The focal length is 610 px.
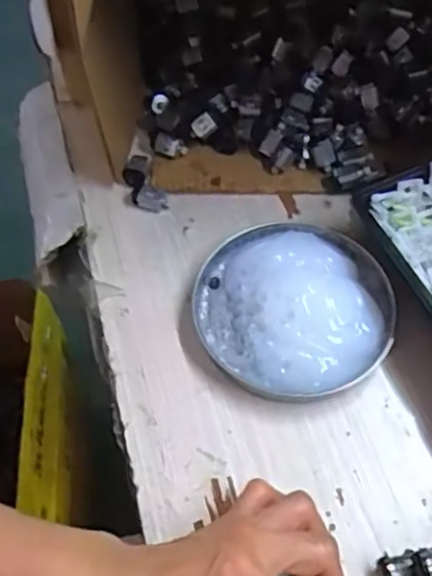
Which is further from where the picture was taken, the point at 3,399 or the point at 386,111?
the point at 3,399

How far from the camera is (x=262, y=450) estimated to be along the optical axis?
40.2 cm

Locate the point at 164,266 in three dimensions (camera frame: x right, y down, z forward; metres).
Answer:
(-0.040, -0.017, 0.481)

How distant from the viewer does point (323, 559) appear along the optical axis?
1.011ft

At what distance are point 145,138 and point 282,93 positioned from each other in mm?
132

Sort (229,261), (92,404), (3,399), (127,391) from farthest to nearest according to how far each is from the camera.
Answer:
(92,404) > (3,399) > (229,261) > (127,391)

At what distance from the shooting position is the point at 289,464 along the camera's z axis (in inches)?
15.61

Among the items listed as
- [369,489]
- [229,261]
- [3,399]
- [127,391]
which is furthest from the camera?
[3,399]

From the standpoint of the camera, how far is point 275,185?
52.5 cm

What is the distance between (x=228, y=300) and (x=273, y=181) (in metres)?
0.130

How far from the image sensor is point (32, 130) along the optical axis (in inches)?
22.31

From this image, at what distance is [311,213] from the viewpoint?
1.676 feet

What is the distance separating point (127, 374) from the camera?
43.6 centimetres

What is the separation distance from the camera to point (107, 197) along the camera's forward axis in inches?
20.66

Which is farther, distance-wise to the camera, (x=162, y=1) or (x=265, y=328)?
(x=162, y=1)

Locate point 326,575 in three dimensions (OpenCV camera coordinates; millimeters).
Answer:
(56, 141, 312)

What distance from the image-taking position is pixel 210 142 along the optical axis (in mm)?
543

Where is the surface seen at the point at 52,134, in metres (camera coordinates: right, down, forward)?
(-0.149, -0.142, 0.566)

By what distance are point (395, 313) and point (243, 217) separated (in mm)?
151

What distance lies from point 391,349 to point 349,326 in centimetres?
3.4

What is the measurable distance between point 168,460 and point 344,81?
0.352m

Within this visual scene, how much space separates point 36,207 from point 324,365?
0.281m
